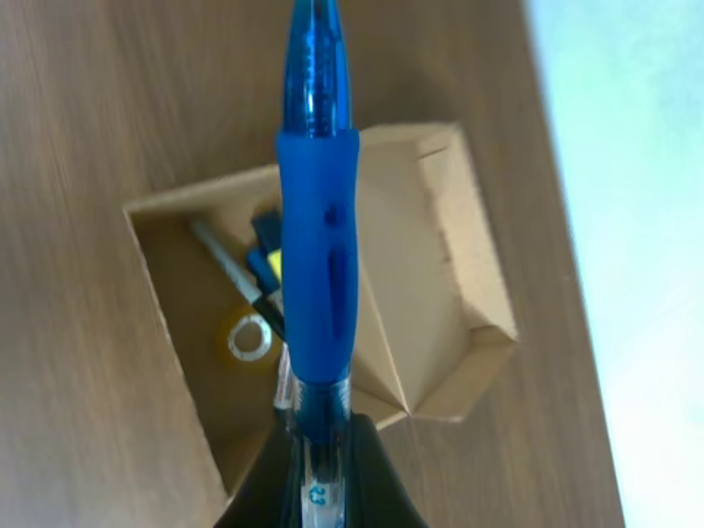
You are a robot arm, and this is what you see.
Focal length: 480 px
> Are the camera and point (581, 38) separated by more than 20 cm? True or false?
True
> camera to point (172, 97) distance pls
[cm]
38.0 cm
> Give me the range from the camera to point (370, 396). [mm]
363 mm
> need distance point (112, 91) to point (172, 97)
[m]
0.045 m
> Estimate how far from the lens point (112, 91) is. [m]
0.362 m
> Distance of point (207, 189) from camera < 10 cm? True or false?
False
